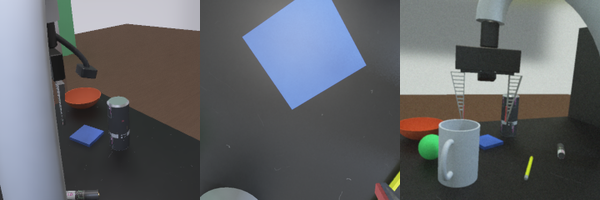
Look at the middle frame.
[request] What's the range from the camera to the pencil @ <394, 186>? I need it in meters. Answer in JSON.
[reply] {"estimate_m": 0.209}
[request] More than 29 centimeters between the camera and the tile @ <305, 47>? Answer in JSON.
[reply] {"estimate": false}
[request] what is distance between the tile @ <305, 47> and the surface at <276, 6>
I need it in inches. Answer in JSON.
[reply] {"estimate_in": 1.5}
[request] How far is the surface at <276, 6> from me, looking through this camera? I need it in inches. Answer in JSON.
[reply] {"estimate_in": 6.4}
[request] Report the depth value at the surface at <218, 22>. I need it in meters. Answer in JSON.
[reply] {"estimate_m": 0.166}
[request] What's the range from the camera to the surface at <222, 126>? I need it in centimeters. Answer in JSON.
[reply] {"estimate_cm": 19.4}
